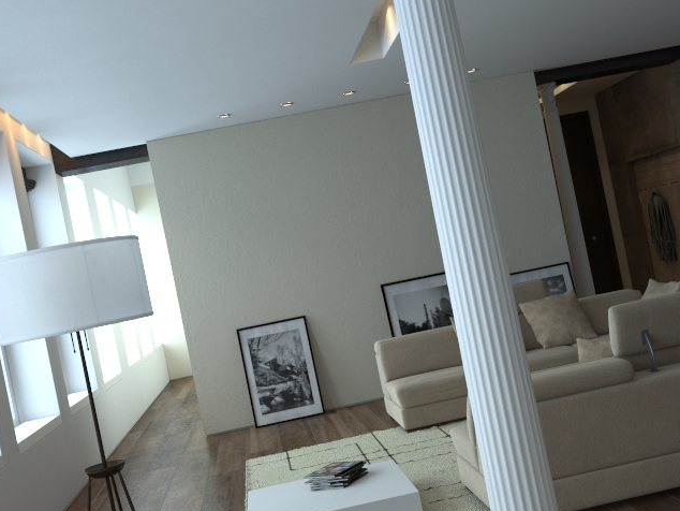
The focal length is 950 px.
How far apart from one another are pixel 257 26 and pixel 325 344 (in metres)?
4.26

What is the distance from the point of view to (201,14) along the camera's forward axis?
18.2 feet

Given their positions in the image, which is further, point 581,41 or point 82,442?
point 581,41

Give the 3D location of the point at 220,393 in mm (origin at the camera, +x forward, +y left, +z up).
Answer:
(9467, 1194, -1377)

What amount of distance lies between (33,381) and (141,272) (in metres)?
3.88

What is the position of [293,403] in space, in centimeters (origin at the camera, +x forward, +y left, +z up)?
(938, 46, -146)

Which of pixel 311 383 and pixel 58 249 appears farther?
pixel 311 383

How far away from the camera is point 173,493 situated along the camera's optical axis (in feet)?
23.0

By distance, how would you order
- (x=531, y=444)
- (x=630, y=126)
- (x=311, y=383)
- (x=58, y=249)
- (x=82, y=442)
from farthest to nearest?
(x=630, y=126) > (x=311, y=383) > (x=82, y=442) > (x=58, y=249) > (x=531, y=444)

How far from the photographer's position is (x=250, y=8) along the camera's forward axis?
562 cm

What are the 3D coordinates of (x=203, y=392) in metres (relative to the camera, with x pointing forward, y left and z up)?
(9.45, 1.36, -1.36)

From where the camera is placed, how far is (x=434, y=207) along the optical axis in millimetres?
2609

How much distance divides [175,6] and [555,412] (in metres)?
2.98

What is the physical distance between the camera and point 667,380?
457 cm

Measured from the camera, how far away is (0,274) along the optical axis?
402 centimetres

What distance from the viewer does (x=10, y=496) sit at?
19.1 feet

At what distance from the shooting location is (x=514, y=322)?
256 centimetres

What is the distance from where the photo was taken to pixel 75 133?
27.4 feet

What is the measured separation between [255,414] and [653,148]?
5837 millimetres

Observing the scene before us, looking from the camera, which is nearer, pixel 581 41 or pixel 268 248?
pixel 581 41

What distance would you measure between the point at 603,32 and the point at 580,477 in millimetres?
5247

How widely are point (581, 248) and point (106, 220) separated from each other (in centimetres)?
668

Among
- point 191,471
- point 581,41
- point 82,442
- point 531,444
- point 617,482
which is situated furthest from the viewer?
point 581,41
